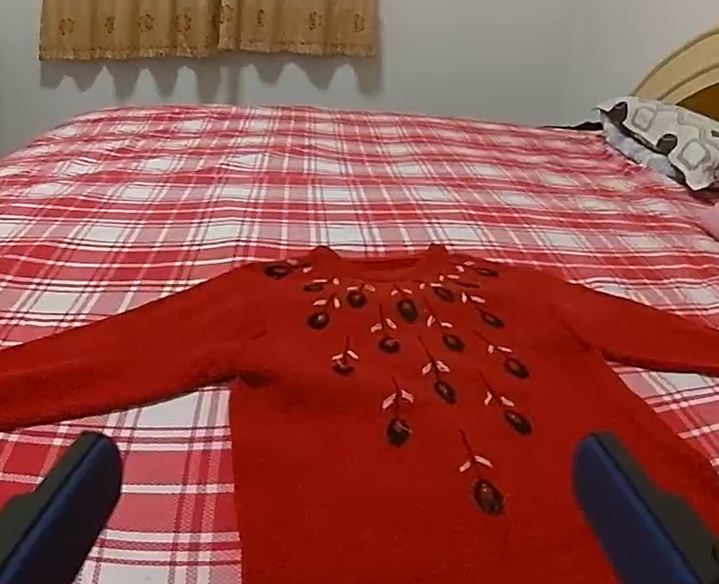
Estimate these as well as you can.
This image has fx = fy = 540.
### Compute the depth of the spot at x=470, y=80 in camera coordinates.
Looks like 205.8 centimetres.

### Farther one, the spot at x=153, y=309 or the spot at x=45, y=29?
The spot at x=45, y=29 is further.

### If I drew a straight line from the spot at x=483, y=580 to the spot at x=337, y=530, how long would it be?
They're about 8.6 centimetres apart.

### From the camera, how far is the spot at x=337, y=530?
Depth: 28.3 centimetres.

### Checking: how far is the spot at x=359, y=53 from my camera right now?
Around 188.3 centimetres.

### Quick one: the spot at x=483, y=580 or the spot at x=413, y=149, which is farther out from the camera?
The farther one is the spot at x=413, y=149.

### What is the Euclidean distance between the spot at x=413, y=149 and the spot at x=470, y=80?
I'd say 122.4 centimetres.

